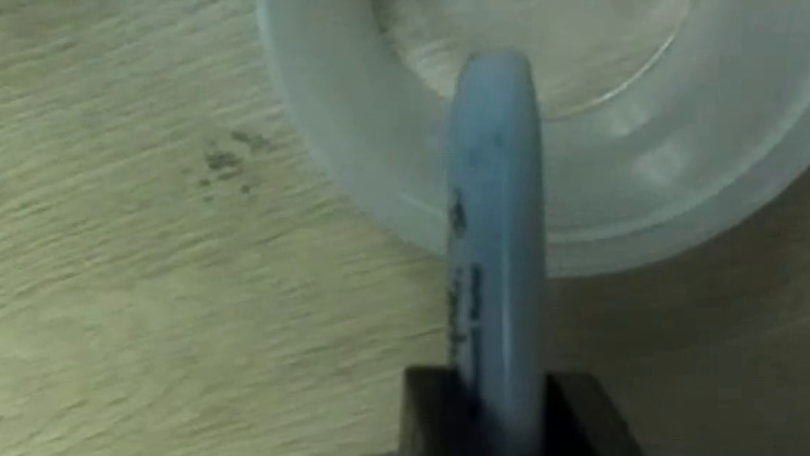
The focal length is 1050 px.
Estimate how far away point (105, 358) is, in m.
0.321
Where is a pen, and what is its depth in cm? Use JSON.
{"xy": [493, 185], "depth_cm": 16.1}
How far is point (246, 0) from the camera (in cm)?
27.4
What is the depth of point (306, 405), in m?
0.320
